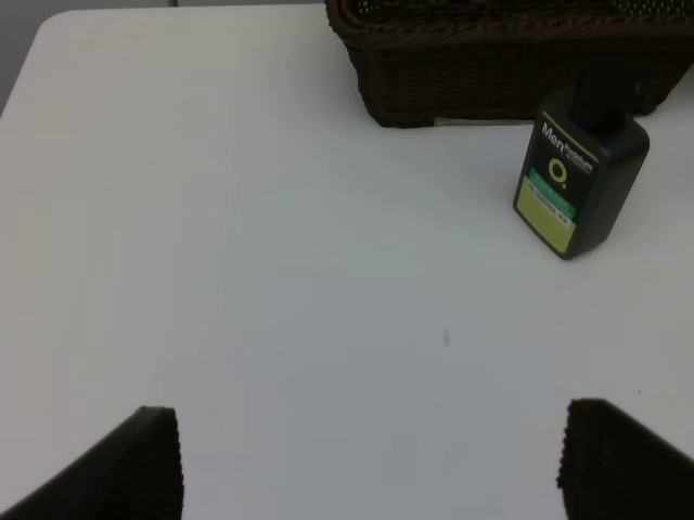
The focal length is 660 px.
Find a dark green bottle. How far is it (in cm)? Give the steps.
Location: (580, 174)
Edge pixels: (532, 134), (634, 183)
Apparent size = √((634 − 532)² + (183 − 134)²) = 113 px
Physical size ≈ 6.5 cm
Distance = focal length × physical size ÷ apparent size = 660 × 6.5 ÷ 113 = 38.0 cm
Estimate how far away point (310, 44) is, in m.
0.59
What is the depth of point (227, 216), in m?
0.47
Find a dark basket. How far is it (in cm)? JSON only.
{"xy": [510, 65], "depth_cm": 46.5}
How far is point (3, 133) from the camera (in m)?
0.52
